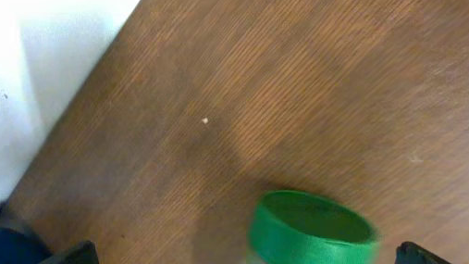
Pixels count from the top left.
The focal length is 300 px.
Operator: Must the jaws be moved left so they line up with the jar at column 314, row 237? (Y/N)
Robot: N
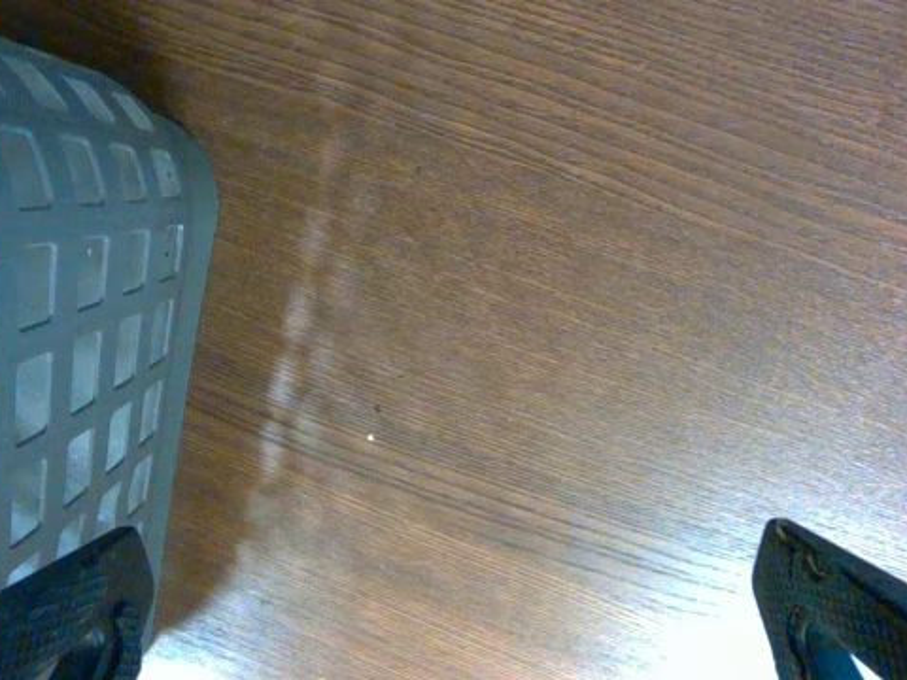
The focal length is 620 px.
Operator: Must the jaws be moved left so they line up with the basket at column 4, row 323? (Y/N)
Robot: Y
